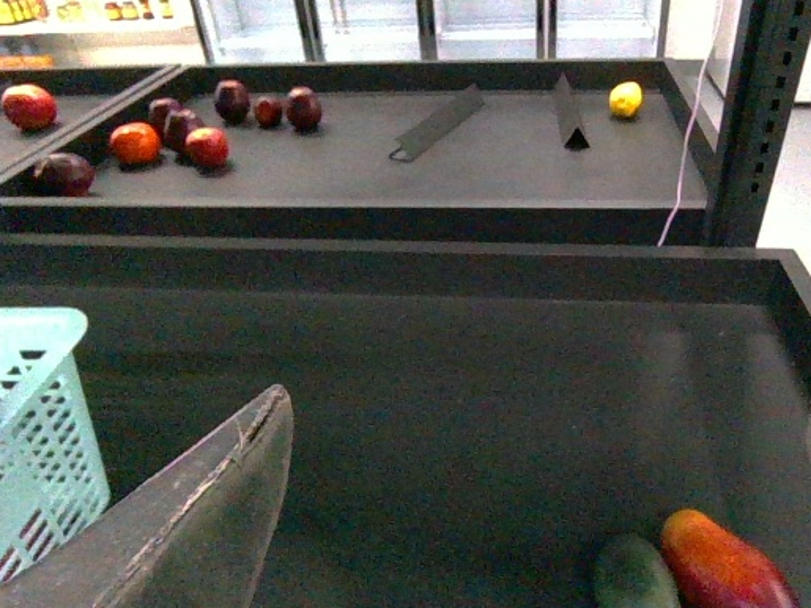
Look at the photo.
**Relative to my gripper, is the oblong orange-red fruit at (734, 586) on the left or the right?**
Right

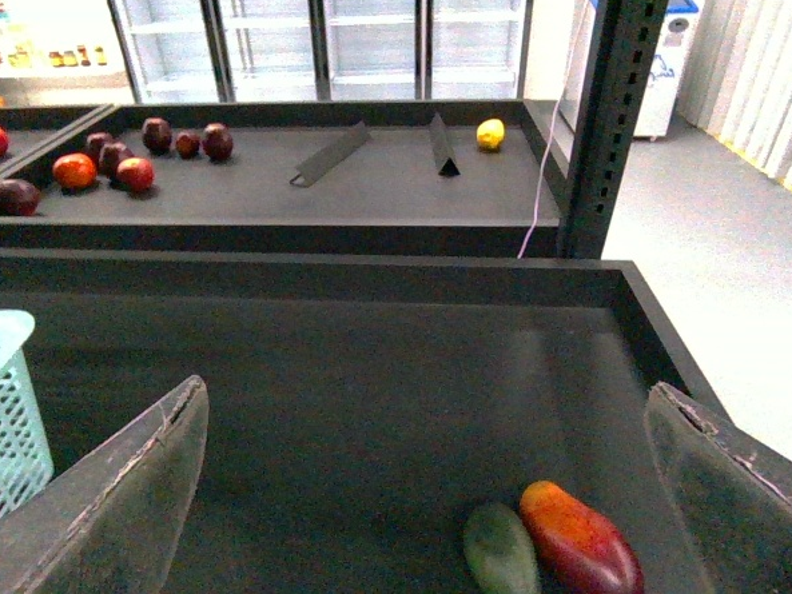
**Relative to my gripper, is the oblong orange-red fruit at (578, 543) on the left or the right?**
Right

